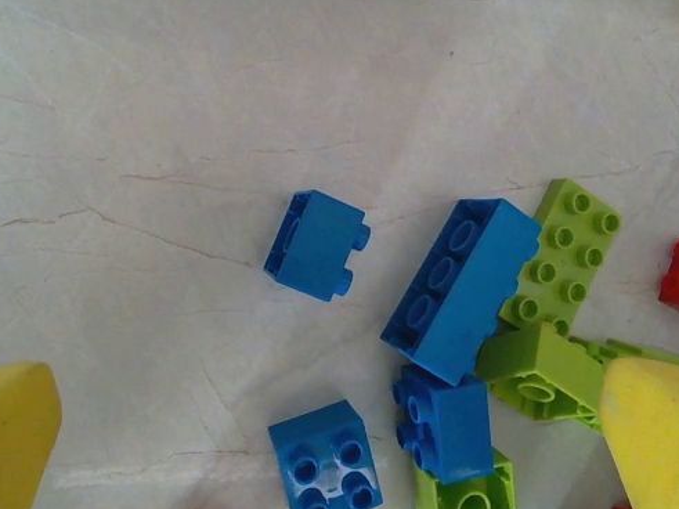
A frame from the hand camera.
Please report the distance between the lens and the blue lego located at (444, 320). From the viewpoint of this photo, the blue lego located at (444, 320) is 18.2 centimetres away.
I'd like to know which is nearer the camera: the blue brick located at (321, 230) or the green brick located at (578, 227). Out of the blue brick located at (321, 230) and the green brick located at (578, 227), closest to the camera is the blue brick.
